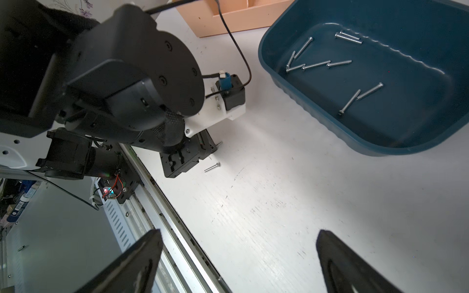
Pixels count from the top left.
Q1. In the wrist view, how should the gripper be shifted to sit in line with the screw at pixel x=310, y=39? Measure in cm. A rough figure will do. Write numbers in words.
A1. Right thirteen centimetres; up twelve centimetres.

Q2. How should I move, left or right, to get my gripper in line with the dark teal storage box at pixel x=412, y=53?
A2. Right.

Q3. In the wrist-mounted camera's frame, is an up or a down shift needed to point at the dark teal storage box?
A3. Up.

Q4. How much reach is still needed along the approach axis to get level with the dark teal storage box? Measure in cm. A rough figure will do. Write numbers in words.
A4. Nineteen centimetres.

